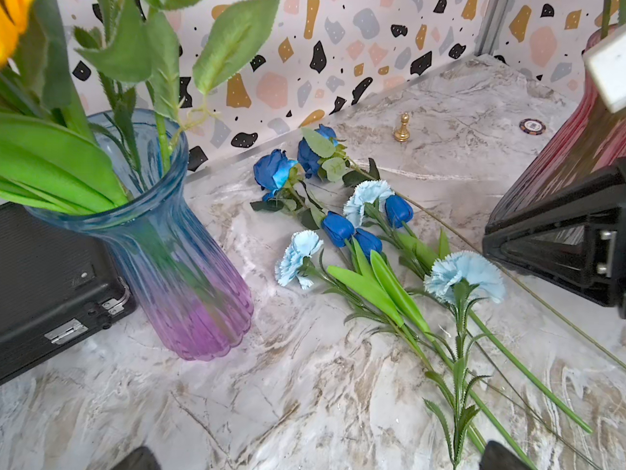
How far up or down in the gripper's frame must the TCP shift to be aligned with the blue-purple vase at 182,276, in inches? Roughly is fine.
down by 1
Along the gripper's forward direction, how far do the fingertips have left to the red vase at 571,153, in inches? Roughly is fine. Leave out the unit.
10
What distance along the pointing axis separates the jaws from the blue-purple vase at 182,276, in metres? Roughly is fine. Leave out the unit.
0.17
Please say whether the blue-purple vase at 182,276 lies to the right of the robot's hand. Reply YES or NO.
NO
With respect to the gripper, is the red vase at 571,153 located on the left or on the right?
right
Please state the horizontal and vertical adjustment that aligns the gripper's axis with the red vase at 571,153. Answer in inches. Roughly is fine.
right by 9 / up by 2
